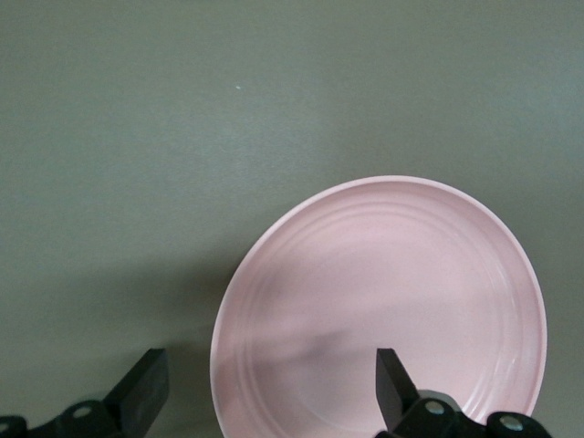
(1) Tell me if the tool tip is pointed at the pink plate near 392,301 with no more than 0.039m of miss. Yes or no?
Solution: No
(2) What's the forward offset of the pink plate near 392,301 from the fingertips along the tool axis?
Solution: 2.1in.
